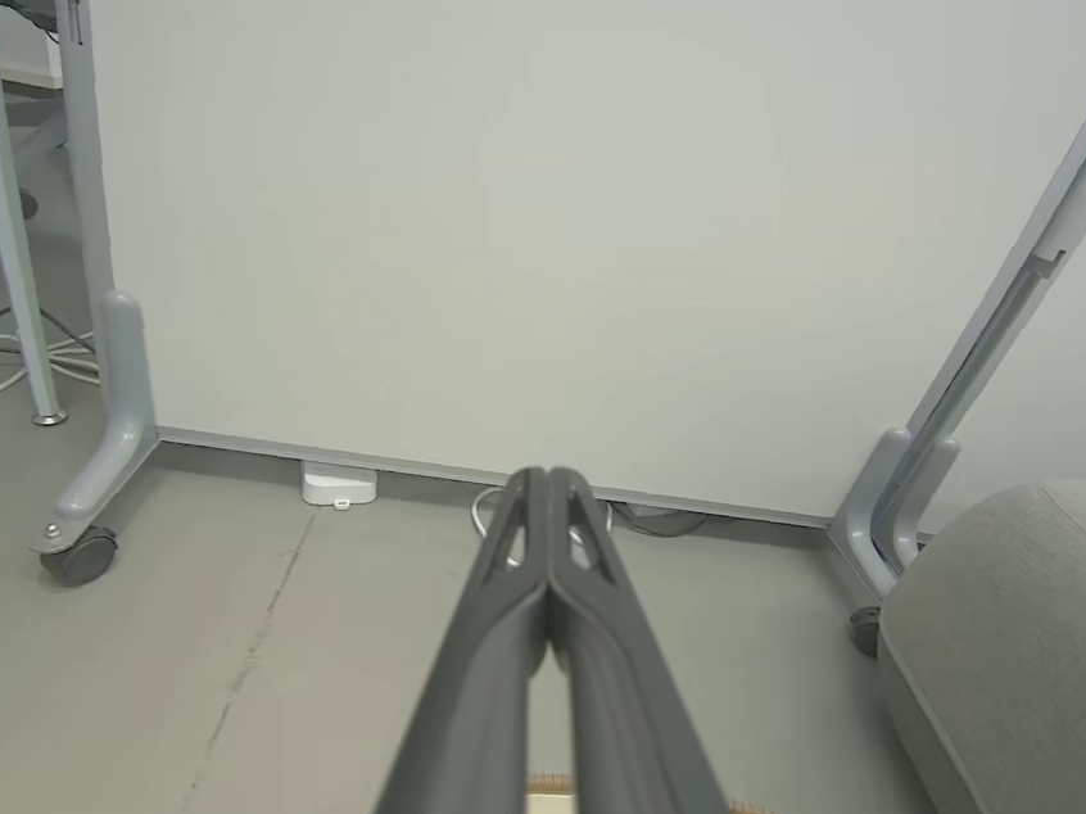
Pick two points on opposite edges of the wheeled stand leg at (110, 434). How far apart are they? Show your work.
Real size ≈ 27.7 cm
Opposite edges: (67, 583), (142, 329)
Size in the image = √((142 − 67)² + (583 − 329)²) = 265 px
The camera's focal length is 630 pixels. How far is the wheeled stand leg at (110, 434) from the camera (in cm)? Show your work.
Depth = focal length × real size / size in the image = 630 × 27.7 / 265 = 65.9 cm
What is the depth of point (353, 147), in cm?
59.6
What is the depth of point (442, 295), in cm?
68.4
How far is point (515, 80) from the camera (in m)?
0.58
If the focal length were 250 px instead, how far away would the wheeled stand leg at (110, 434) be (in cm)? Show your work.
Depth = focal length × real size / size in the image = 250 × 27.7 / 265 = 26.1 cm
